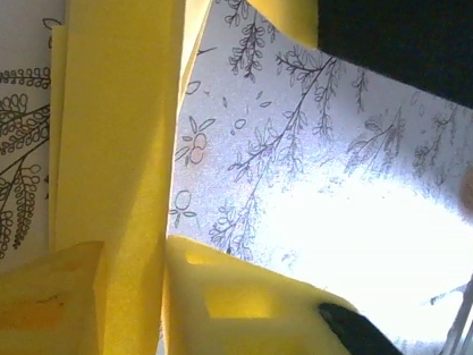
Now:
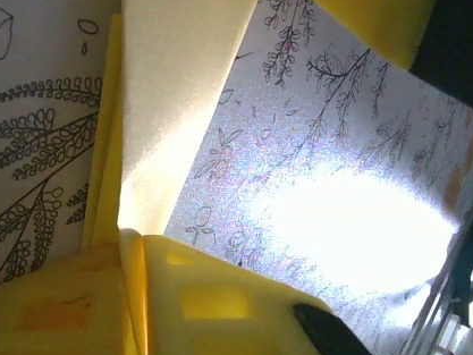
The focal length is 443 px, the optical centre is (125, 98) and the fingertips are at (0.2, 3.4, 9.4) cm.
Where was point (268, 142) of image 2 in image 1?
[244, 131]
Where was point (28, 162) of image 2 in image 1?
[6, 140]
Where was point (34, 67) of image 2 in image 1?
[6, 58]
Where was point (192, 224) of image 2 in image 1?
[172, 206]
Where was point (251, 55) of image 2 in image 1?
[215, 49]
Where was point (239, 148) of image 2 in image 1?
[214, 135]
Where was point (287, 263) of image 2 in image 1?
[282, 253]
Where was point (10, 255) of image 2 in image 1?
out of view
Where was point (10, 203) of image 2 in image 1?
out of view
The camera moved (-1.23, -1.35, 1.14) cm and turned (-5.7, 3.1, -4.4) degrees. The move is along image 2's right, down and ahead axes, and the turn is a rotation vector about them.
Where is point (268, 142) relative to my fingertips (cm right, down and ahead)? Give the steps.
In image 1: (244, 131)
Lens distortion: small
With the camera's turn undone = (244, 131) rotated by (5.7, -3.1, 4.4) degrees = (217, 95)
Shift in x = 217 − 268 = -51 px
Pixels from centre = 217 − 125 = 92 px
Depth = (focal length × move right − pixels from centre × move ahead) ÷ shift = (443 × (-1.23) − 92 × 1.14) ÷ (-51) = (-544.89 − 104.88) ÷ (-51) = -649.77 ÷ (-51) = 12.7 cm
Right of the camera = (x − centre x) × depth ÷ focal length = (268 − 125) × 12.7 ÷ 443 = 4.1 cm
Down from the camera = (y − centre y) × depth ÷ focal length = (142 − 98) × 12.7 ÷ 443 = 1.3 cm
From the fingertips = (right, down, depth) − fingertips = (4.1, 1.3, 12.7) − (0.2, 3.4, 9.4) = (3.9, -2.1, 3.3) cm
If I closed now, would that point be between the fingertips? no
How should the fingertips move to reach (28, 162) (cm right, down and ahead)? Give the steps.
In image 1: (6, 140)
Lens distortion: small
With the camera's turn undone = (6, 140) rotated by (5.7, -3.1, 4.4) degrees = (-21, 86)
Shift in y = 86 − 162 = -76 px
Pixels from centre = 86 − 98 = -12 px
Depth = (focal length × move down − pixels from centre × move ahead) ÷ shift = (443 × (-1.35) − (-12) × 1.14) ÷ (-76) = (-598.05 − (-13.68)) ÷ (-76) = -584.37 ÷ (-76) = 7.7 cm
Right of the camera = (x − centre x) × depth ÷ focal length = (28 − 125) × 7.7 ÷ 443 = -1.7 cm
Down from the camera = (y − centre y) × depth ÷ focal length = (162 − 98) × 7.7 ÷ 443 = 1.1 cm
From the fingertips = (right, down, depth) − fingertips = (-1.7, 1.1, 7.7) − (0.2, 3.4, 9.4) = (-1.9, -2.3, -1.7) cm
If I closed now, would that point be between the fingertips? no
